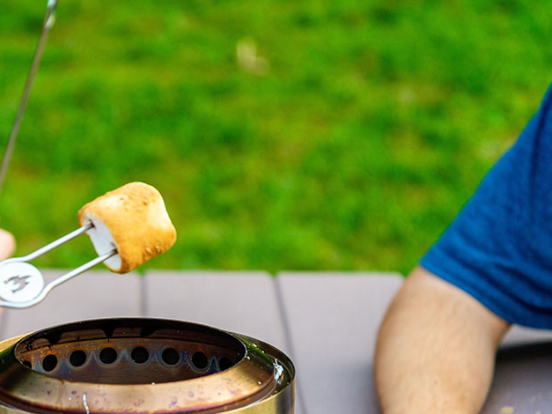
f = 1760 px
Q: What's the straight distance from the point at (135,290) over to the toasted marshmallow at (128,225)?
A) 0.321 m B) 0.083 m C) 0.633 m D) 0.163 m
A: C) 0.633 m
Q: What's the straight distance from the roasting stick at (14,284) over to the point at (179,401)?
A) 0.066 m B) 0.292 m C) 0.178 m D) 0.108 m
A: D) 0.108 m
Q: What's the straight distance from the point at (517,193) over to the point at (130,219)?
A) 0.267 m B) 0.543 m
A: B) 0.543 m
Q: How far does the toasted marshmallow at (128,225) lie from the point of view of this shot?
A) 0.461 m B) 0.869 m
A: B) 0.869 m
Q: Give the depth of the roasting stick at (14,284) relative to the camera.
A) 1.564 m B) 0.869 m
A: B) 0.869 m
